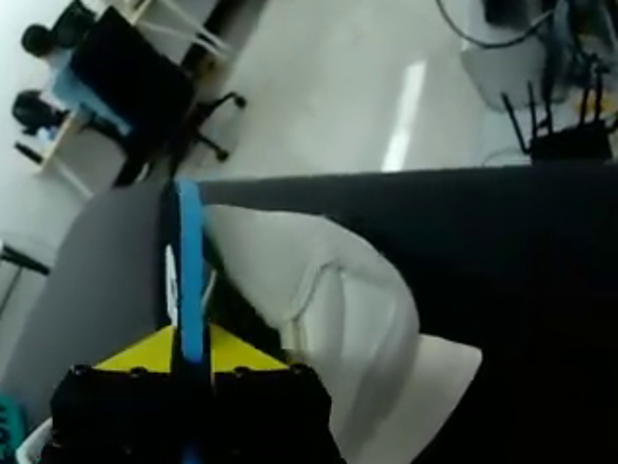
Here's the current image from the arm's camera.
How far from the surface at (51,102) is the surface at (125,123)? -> Approximately 3.1 ft
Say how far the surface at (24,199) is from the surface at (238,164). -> Approximately 5.5 ft
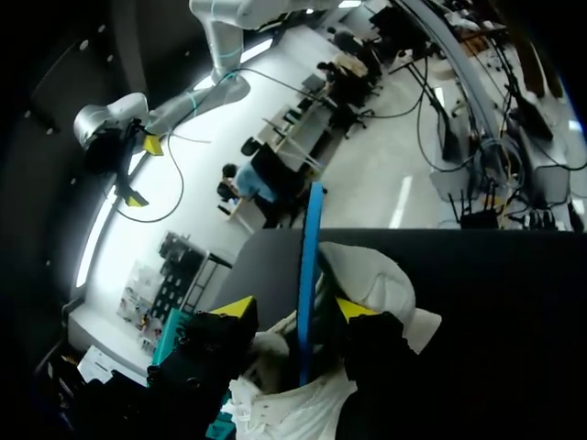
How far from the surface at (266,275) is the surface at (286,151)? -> Approximately 9.8 ft
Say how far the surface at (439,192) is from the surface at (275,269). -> Approximately 2.9 ft
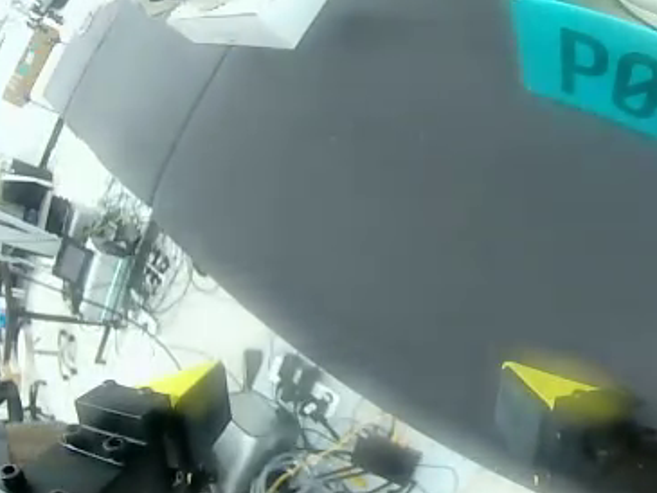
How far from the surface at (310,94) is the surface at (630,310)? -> Approximately 1.7 ft
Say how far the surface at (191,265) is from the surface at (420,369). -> Approximately 5.2 ft
